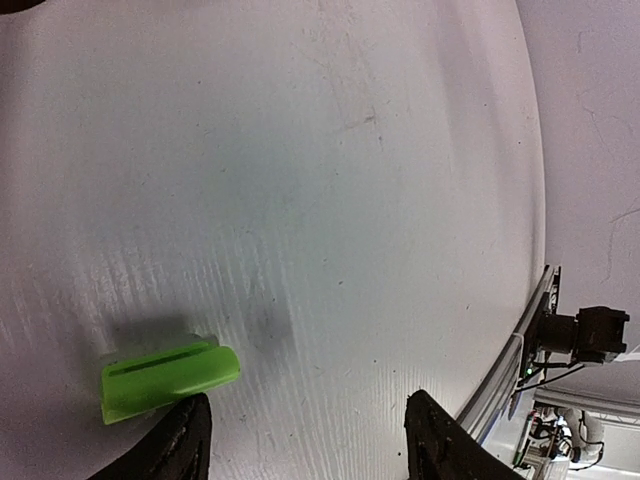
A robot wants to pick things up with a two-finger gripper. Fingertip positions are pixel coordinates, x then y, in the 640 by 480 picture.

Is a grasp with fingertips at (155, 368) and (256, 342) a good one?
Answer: No

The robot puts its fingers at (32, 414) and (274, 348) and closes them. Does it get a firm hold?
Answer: Yes

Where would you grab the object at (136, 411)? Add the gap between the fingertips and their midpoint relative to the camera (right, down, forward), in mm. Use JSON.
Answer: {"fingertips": [[148, 319], [177, 422]], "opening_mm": 34, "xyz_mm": [-42, 40, 84]}

